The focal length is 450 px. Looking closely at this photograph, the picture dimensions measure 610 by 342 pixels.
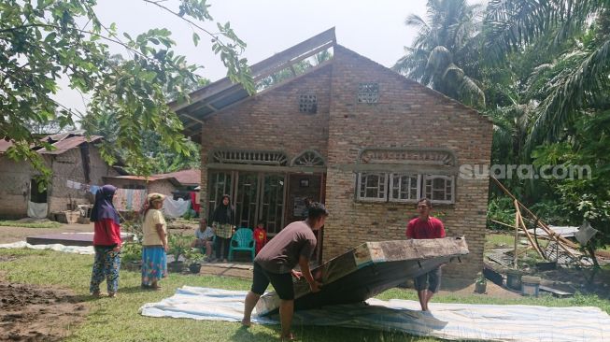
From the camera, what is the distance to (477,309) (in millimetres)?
6199

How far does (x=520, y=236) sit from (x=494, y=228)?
5.59 meters

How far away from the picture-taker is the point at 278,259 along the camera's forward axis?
4672 millimetres

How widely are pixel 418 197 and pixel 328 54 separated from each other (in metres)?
21.6

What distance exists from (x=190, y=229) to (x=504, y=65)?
14.6 m

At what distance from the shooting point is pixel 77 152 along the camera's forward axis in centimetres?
2162

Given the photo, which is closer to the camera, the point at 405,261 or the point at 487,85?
the point at 405,261

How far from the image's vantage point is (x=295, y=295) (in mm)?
5133

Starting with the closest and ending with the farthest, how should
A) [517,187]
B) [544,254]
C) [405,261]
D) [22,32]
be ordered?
1. [22,32]
2. [405,261]
3. [544,254]
4. [517,187]

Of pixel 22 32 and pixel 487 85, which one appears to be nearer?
pixel 22 32

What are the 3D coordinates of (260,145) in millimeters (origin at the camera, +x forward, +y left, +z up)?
(11047, 1090, 625)

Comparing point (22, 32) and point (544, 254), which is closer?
point (22, 32)

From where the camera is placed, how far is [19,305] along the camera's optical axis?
5785 millimetres

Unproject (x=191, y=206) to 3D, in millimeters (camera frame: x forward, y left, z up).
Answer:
(25859, 6486, -1994)

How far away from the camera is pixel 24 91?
140 inches

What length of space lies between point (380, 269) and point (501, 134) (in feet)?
69.0

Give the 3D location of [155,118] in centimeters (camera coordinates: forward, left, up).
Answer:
(322, 106, 37)

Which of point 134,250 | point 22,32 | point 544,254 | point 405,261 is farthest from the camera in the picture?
point 544,254

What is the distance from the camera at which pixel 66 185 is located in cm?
2028

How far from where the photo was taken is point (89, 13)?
350cm

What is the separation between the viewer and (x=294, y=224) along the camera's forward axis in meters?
4.87

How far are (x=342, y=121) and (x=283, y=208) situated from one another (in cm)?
274

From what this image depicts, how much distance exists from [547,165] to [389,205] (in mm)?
4728
